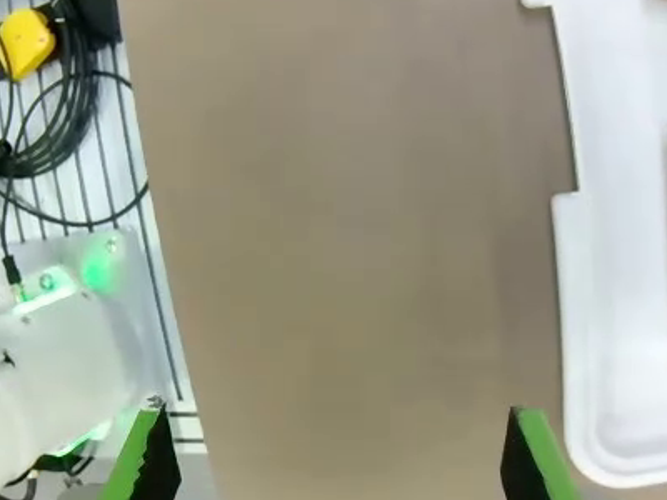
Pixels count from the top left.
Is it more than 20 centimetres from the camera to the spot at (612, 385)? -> yes
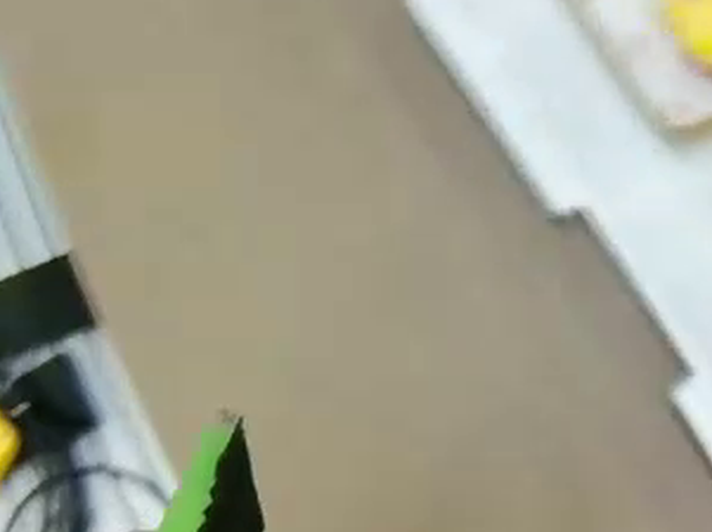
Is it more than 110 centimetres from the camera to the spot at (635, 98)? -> no
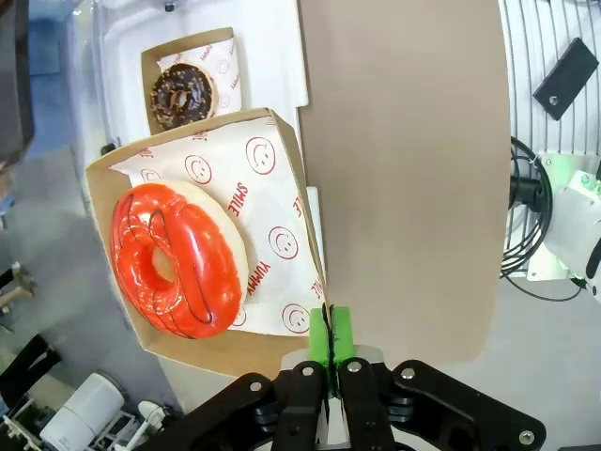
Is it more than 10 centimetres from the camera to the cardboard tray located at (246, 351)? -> yes
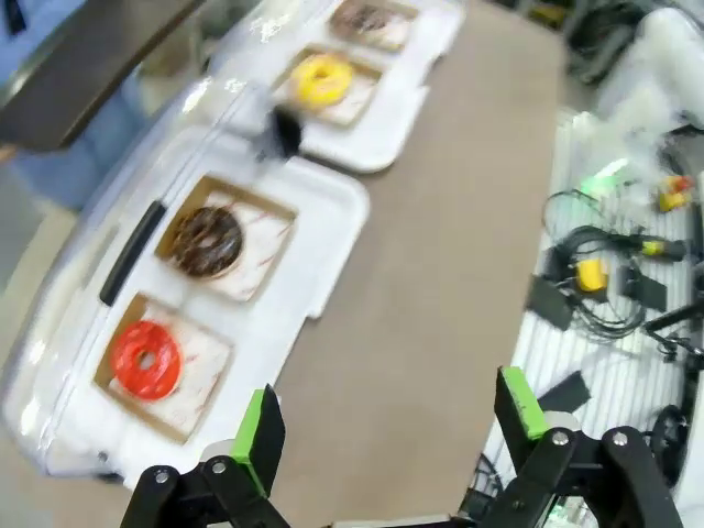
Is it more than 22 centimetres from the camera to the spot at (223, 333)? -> yes
